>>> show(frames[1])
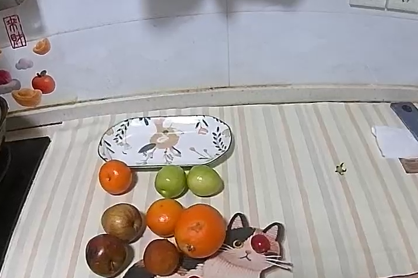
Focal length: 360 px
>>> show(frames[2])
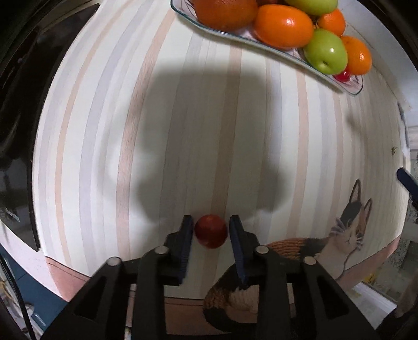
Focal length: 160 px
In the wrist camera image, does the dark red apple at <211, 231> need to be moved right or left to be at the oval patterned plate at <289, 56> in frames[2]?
right
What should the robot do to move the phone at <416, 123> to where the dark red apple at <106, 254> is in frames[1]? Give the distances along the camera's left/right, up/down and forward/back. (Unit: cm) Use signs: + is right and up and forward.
[-62, -24, -23]
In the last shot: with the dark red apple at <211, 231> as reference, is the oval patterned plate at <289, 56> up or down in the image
up
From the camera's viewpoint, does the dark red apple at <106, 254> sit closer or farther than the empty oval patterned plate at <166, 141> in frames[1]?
closer
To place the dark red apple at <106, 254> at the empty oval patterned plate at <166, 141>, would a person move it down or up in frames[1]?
up
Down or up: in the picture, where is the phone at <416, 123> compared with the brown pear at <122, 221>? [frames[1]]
up
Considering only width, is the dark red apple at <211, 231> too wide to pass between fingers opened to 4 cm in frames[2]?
nope
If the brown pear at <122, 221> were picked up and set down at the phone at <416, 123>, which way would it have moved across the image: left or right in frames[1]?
right
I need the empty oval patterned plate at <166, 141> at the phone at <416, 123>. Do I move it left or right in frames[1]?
right
